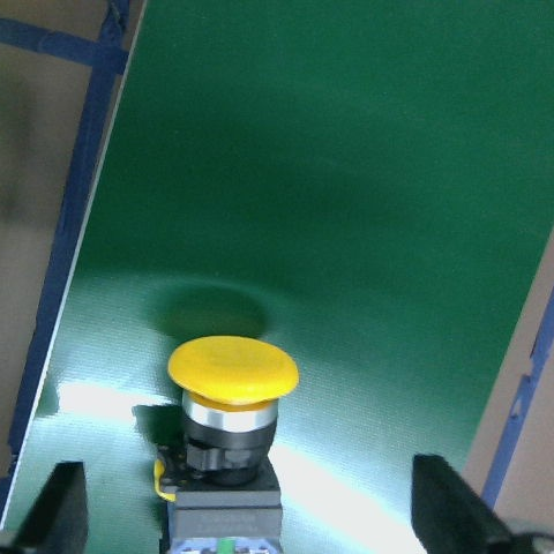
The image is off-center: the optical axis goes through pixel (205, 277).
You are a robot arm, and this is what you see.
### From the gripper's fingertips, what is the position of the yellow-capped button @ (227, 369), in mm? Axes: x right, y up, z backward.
(-5, 30, 1)

